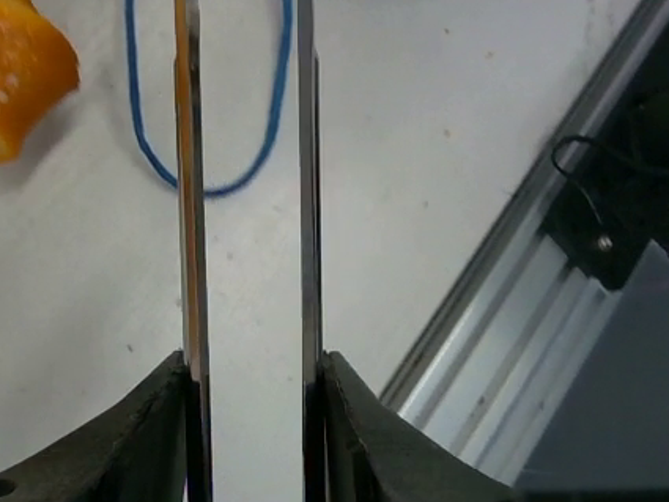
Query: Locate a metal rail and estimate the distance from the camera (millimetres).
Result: (542, 271), 374 mm
